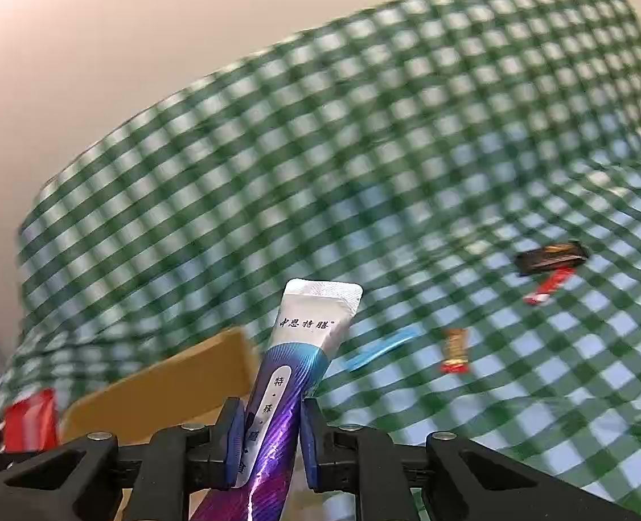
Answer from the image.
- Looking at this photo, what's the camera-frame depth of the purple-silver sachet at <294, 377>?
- 15.0 cm
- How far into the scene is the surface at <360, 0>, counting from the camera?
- 78.3 cm
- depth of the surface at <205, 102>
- 69.1 cm
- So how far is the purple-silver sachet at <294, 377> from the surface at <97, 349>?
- 67.9 cm
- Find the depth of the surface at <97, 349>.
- 68.9 cm
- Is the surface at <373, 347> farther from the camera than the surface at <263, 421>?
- Yep
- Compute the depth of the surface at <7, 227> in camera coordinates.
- 85.9 cm
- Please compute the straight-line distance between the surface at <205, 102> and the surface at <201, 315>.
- 37.9 cm
